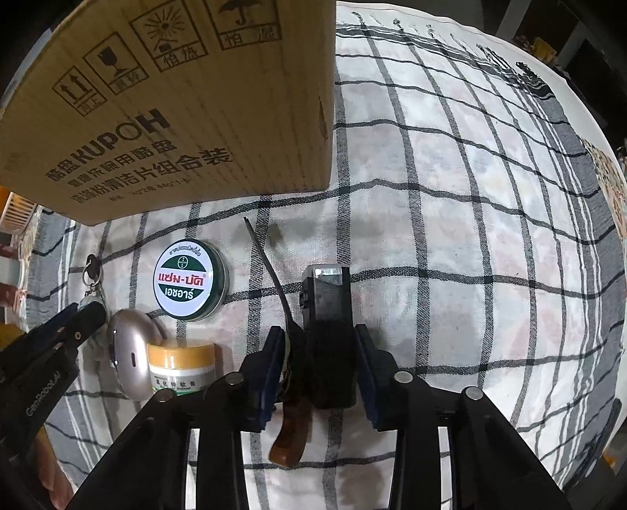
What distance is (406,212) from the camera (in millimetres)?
142

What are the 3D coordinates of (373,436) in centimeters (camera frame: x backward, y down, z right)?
(-11.9, 10.1, 3.4)

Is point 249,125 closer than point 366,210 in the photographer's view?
Yes

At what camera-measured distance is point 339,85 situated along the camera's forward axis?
0.166 meters

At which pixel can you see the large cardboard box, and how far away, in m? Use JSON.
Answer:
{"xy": [176, 110], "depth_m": 0.062}

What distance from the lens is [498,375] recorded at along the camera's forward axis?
0.121 metres

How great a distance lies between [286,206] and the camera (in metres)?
0.146

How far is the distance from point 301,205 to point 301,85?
8.7cm

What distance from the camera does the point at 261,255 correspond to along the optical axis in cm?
14.1

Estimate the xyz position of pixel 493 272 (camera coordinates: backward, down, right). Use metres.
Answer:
(-0.133, 0.001, 0.120)

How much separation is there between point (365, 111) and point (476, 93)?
0.150 m

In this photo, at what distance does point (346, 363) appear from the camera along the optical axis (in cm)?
10.6

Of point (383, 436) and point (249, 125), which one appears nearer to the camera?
point (249, 125)

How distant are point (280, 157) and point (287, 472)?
0.185m

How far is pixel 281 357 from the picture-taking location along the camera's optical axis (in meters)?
0.101

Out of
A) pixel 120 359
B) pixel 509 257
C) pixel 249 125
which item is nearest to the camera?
pixel 249 125

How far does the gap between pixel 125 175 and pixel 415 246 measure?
17.5 cm

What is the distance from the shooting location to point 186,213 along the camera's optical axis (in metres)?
0.149

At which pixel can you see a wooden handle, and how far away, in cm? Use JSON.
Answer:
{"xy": [290, 439], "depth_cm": 9.2}
